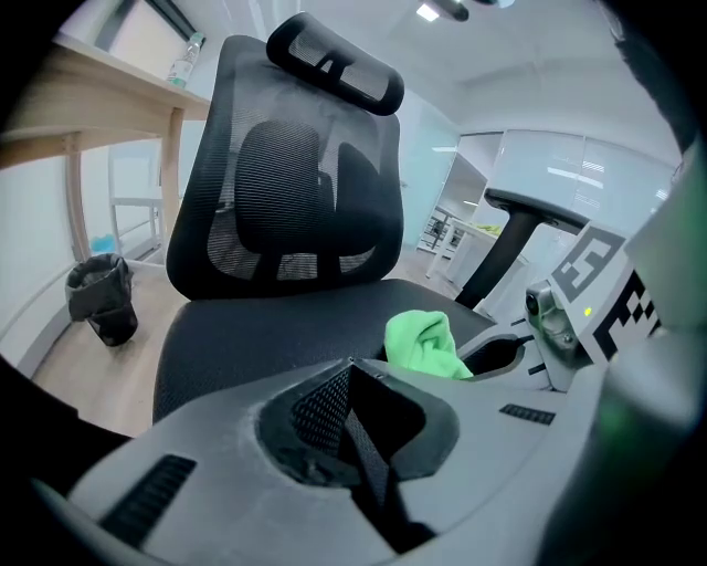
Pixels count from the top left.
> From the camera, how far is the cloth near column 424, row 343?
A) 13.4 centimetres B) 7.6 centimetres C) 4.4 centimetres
A
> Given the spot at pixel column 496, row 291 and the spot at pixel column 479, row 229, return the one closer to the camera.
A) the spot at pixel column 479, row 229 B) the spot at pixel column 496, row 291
A
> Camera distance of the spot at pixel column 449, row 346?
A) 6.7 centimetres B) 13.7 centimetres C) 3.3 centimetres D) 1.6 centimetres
B
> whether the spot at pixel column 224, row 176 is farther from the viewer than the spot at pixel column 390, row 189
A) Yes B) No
B
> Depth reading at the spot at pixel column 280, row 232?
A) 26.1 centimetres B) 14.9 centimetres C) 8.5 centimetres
A
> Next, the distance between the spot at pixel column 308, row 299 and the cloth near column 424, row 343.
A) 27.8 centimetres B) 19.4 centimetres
B
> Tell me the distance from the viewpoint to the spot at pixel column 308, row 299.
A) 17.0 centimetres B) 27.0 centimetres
B
